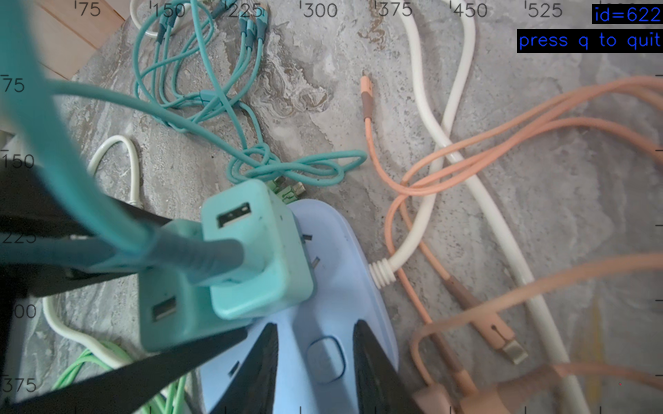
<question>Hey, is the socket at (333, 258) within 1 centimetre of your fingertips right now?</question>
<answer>no</answer>
